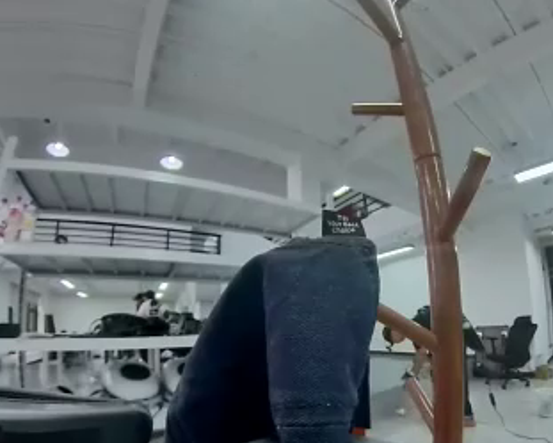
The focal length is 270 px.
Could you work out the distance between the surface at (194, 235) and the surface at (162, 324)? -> That's roughly 6.91 meters.
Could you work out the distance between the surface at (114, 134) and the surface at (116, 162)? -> That's roughly 0.44 meters.
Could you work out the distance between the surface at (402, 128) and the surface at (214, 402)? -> That's roughly 2.53 meters.
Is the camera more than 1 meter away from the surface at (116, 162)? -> Yep
